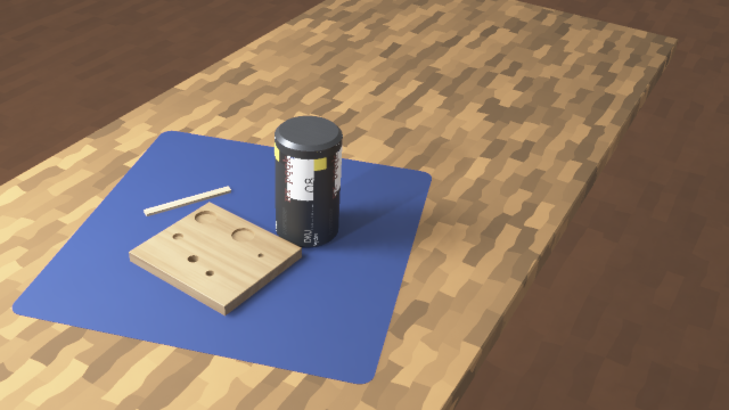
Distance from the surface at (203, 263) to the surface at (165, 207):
4.6 in
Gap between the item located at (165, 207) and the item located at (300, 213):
3.0 in
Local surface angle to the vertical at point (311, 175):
0°
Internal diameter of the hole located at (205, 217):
0.9 in
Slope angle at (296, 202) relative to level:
90°
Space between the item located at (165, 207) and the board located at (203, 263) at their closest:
0.8 in
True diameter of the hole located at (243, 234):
0.9 in
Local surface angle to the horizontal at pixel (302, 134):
0°
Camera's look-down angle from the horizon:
35°
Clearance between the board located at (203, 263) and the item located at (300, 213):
0.2 in
